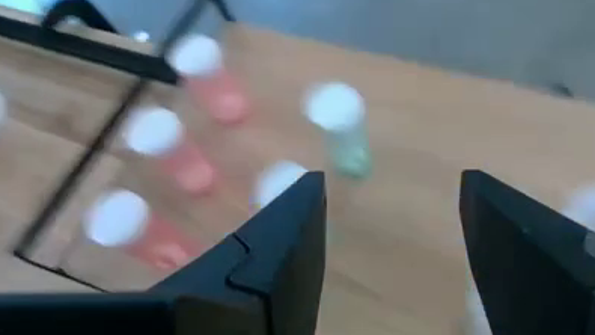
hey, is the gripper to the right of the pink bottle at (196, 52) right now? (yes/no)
Yes.

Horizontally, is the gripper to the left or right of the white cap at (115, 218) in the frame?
right

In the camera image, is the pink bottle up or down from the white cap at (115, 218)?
up

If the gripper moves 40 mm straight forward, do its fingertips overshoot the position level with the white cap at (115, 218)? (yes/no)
No.

